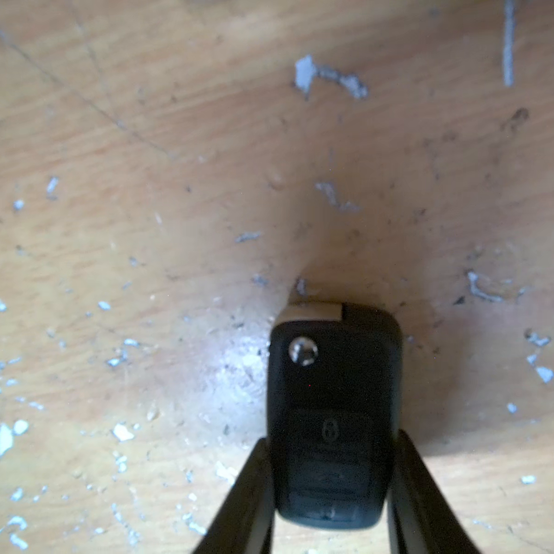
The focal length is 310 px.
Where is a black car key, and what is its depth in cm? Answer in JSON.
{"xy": [335, 345], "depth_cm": 7.1}
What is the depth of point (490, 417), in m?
0.09
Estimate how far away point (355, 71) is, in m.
0.07
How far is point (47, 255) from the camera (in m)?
0.09
